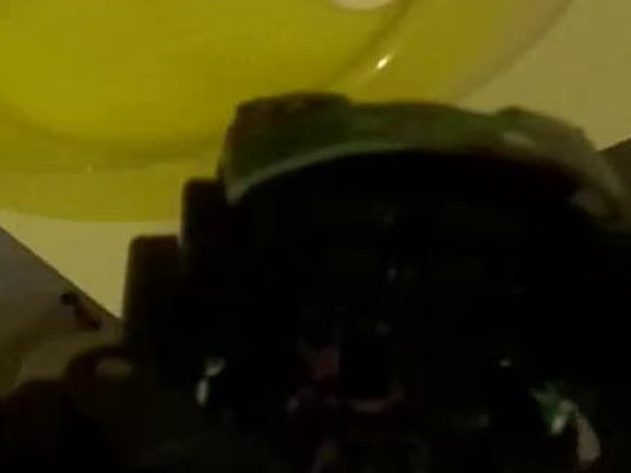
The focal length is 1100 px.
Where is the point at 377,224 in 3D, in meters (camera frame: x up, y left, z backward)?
(0.002, -0.008, -0.153)

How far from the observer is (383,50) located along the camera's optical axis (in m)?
0.305

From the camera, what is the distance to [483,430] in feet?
0.520

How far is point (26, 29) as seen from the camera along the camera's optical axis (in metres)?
0.285

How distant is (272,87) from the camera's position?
314 millimetres

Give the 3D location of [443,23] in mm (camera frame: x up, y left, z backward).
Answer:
(57, -34, -297)

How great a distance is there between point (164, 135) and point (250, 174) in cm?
17.5

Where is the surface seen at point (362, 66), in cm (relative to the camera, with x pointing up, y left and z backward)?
(4.8, -1.3, -30.9)

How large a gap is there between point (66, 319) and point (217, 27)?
2.263m

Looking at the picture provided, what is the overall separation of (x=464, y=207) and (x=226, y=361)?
3.9 cm

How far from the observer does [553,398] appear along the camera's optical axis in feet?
0.523

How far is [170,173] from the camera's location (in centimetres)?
32.3

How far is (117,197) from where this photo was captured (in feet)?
1.055

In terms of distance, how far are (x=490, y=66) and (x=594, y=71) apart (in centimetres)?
4.4

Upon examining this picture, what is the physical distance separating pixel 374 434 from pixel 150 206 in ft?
0.592

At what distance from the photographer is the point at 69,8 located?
0.283 meters

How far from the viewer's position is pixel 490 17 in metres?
0.294
